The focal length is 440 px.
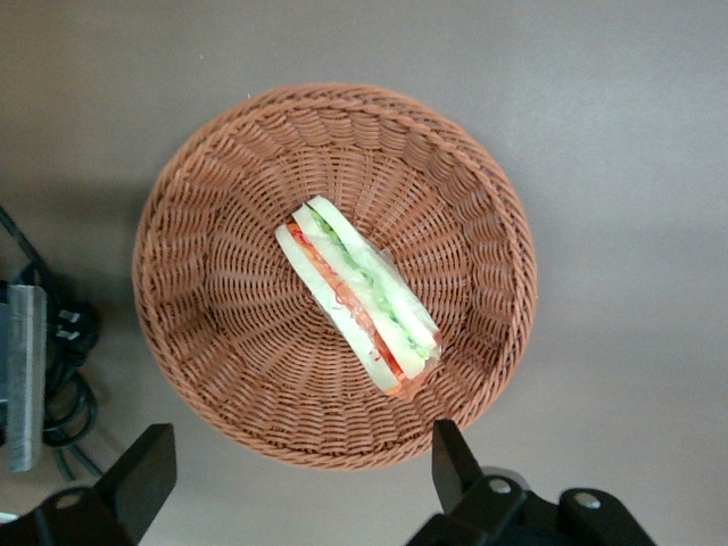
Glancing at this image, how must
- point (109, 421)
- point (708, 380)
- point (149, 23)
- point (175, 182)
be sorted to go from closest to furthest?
point (175, 182) → point (149, 23) → point (708, 380) → point (109, 421)

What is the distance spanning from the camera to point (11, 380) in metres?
0.313

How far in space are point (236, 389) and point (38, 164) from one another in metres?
0.242

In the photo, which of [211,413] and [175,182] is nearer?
[175,182]

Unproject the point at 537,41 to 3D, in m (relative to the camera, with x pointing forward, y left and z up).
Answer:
(0.320, -0.124, 0.173)

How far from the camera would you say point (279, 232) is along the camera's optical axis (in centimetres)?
32.4

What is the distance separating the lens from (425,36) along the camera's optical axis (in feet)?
1.054

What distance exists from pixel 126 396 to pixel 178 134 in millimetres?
244

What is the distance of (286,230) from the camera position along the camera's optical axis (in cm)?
32.0

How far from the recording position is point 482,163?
0.289 metres

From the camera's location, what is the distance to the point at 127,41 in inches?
12.87

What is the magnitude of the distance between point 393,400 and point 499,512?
29.2 centimetres

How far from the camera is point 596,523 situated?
91mm

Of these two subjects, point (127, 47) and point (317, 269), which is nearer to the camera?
point (317, 269)

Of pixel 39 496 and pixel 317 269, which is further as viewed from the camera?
pixel 39 496

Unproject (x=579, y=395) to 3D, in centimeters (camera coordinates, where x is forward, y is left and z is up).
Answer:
(39.7, -19.2, -10.5)

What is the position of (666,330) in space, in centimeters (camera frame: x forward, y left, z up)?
(37.8, -25.8, -4.5)

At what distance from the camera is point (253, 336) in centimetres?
37.6

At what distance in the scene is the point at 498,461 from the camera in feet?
1.372

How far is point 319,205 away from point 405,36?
0.139 m

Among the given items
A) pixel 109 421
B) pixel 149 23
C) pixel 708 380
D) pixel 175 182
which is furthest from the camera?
pixel 109 421

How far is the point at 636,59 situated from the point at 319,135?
0.239 meters

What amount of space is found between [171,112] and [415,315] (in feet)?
0.803
